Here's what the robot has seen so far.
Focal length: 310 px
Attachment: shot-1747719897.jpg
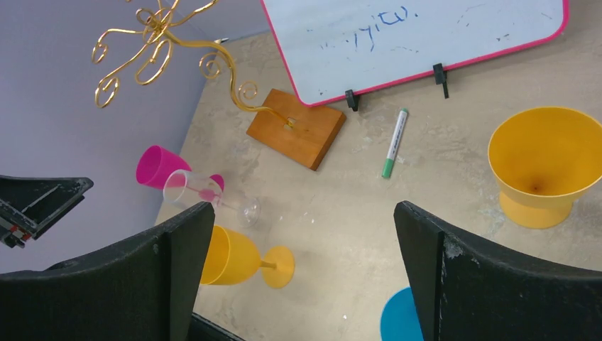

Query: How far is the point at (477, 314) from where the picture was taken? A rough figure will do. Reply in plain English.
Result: In camera coordinates, the point at (477, 314) has a depth of 3in.
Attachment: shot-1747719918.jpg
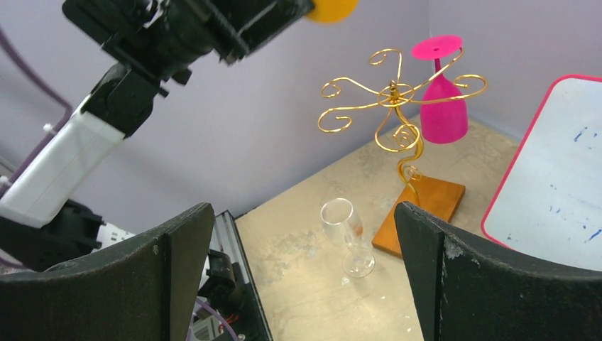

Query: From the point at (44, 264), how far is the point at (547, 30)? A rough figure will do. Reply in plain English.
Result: The point at (44, 264) and the point at (547, 30) are 35in apart.
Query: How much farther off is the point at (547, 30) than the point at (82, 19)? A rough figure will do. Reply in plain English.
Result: Along the optical axis, the point at (547, 30) is offset behind the point at (82, 19) by 10in.
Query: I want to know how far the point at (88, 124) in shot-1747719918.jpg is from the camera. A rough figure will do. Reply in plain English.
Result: Looking through the camera, the point at (88, 124) in shot-1747719918.jpg is about 13in away.
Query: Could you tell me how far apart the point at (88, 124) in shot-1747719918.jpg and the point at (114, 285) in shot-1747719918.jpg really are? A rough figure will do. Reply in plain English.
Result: The distance of the point at (88, 124) in shot-1747719918.jpg from the point at (114, 285) in shot-1747719918.jpg is about 14in.
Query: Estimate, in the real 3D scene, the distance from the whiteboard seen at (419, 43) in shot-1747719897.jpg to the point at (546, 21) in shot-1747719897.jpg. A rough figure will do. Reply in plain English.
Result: The segment joining the whiteboard seen at (419, 43) in shot-1747719897.jpg and the point at (546, 21) in shot-1747719897.jpg has a length of 6in.
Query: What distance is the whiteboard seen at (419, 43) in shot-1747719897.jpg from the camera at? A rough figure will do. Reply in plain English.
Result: Seen from the camera, the whiteboard seen at (419, 43) in shot-1747719897.jpg lies at a depth of 19in.
